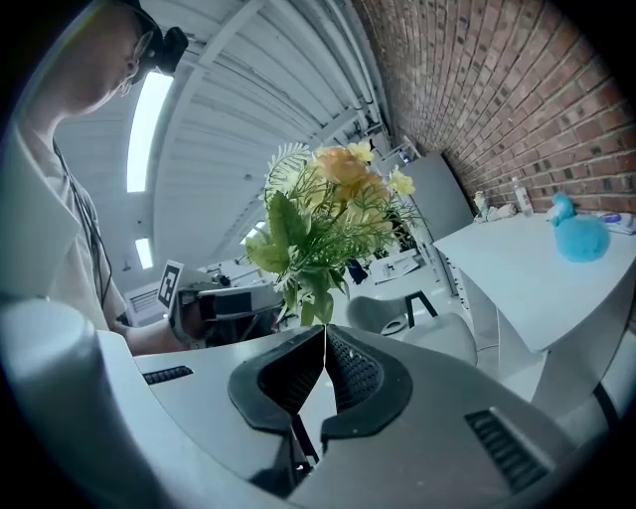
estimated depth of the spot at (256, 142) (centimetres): 169
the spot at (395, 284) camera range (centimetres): 249
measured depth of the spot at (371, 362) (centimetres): 6
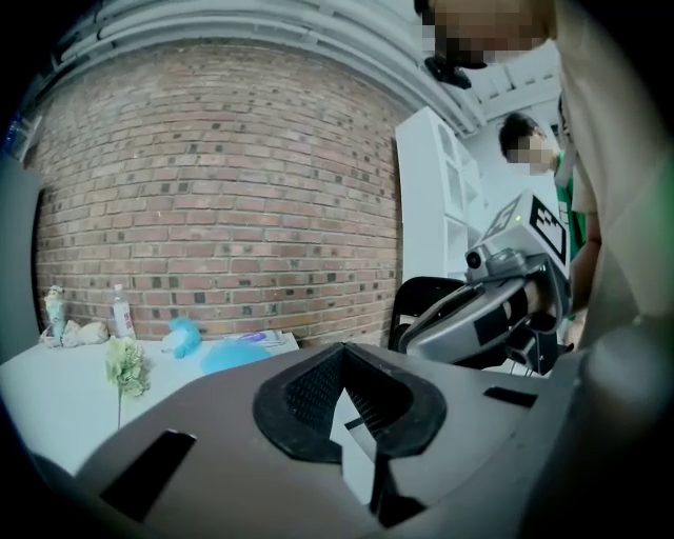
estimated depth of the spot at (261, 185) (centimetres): 54
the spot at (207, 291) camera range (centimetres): 48
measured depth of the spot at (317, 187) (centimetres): 65
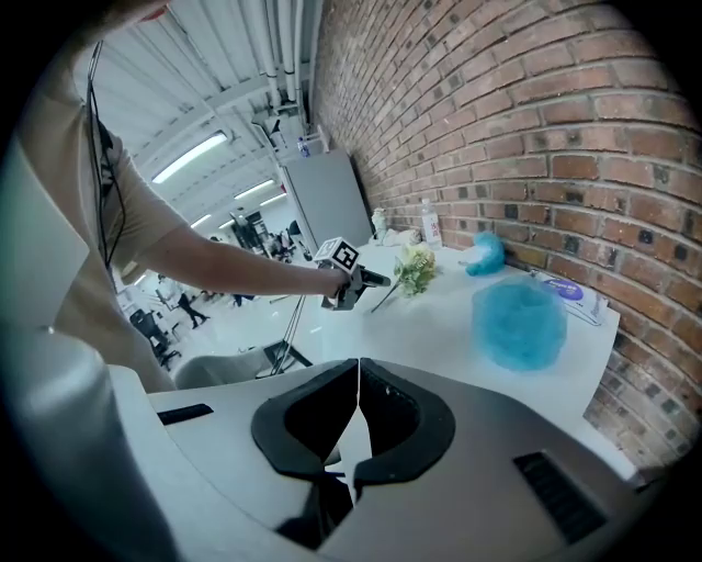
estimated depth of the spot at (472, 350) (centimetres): 25
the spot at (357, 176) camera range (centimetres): 132
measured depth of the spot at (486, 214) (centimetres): 43
